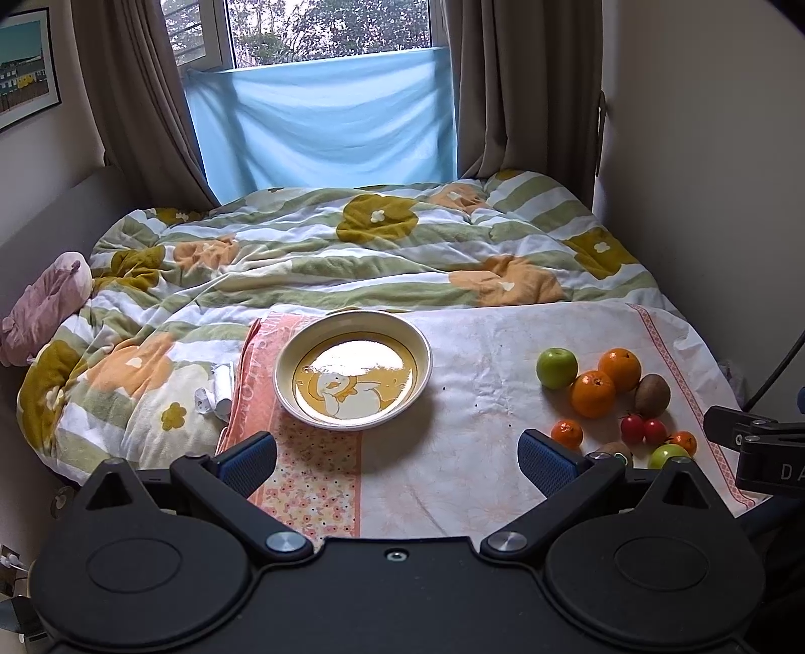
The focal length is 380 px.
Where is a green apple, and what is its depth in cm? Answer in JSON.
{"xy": [557, 366], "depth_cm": 42.1}
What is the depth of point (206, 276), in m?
1.018
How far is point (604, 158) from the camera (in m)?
1.247
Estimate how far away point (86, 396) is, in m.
0.635
